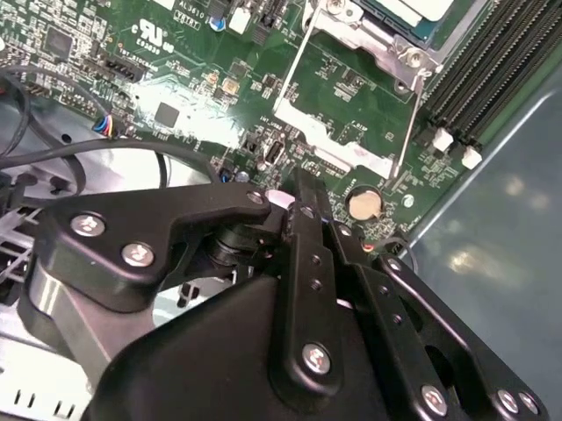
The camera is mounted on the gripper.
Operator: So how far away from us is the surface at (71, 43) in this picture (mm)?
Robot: 167 millimetres
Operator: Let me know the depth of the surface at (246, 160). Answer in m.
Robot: 0.198 metres
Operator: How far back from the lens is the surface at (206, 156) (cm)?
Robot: 19.7 centimetres
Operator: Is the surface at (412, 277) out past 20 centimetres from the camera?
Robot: no
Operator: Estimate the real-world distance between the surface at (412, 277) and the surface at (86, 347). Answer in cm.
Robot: 9.6 centimetres
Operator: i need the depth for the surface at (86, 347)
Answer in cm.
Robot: 6.3 centimetres
